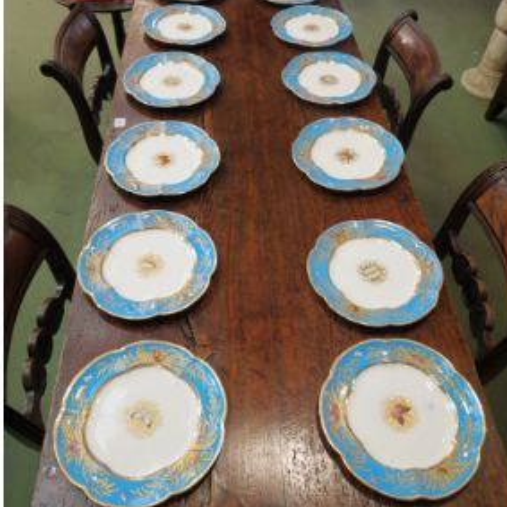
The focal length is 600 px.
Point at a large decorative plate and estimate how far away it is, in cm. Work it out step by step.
Location: (140, 425)
Edge pixels: (70, 481), (212, 369)
Size in pixels = sqrt((212 - 70)**2 + (481 - 369)**2) = 181 px
Physical size ~ 24.3 cm
Depth = focal length * physical size / size in pixels = 600 * 24.3 / 181 = 80.6 cm
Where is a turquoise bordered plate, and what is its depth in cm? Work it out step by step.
Location: (163, 477)
Edge pixels: (72, 482), (212, 369)
Size in pixels = sqrt((212 - 72)**2 + (482 - 369)**2) = 180 px
Physical size ~ 23.8 cm
Depth = focal length * physical size / size in pixels = 600 * 23.8 / 180 = 79.3 cm
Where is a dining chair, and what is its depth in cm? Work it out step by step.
Location: (47, 319)
Edge pixels: (29, 443), (31, 215)
Size in pixels = sqrt((31 - 29)**2 + (443 - 215)**2) = 228 px
Physical size ~ 36.9 cm
Depth = focal length * physical size / size in pixels = 600 * 36.9 / 228 = 97.1 cm
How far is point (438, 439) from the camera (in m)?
0.816
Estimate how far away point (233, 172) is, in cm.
117.2
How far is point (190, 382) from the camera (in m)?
0.848
